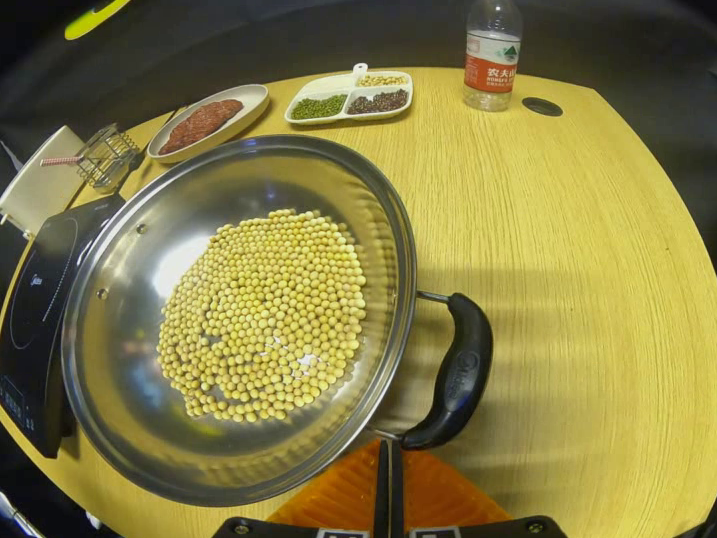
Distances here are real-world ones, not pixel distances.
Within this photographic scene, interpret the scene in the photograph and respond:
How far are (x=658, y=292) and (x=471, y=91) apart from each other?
0.315 meters

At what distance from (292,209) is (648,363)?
30.2cm

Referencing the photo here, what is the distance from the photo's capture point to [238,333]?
0.683 ft

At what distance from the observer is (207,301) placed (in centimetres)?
22.6

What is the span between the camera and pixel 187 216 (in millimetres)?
255

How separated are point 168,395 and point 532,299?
0.271 m

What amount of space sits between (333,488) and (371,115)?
0.370 metres

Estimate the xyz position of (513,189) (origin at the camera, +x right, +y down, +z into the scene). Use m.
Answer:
(0.132, -0.083, 0.251)

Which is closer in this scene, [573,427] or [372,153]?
[573,427]

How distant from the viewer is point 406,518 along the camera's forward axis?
69 mm

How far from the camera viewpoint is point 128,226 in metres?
0.233

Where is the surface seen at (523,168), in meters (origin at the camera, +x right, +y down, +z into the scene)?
(0.152, -0.114, 0.264)

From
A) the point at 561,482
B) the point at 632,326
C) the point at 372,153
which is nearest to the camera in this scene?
the point at 561,482

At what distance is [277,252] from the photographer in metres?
0.236

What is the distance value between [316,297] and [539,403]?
163 mm

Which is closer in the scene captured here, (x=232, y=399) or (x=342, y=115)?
(x=232, y=399)

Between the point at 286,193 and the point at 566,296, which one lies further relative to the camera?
the point at 286,193

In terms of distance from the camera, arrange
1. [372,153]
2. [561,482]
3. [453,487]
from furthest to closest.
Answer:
[372,153] → [561,482] → [453,487]

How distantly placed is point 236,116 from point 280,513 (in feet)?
1.721

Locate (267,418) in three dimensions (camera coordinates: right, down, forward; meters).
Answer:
(-0.058, 0.102, 0.173)

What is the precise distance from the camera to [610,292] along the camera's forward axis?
18.4 cm

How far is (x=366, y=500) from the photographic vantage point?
79 millimetres

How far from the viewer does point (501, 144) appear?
0.287 m
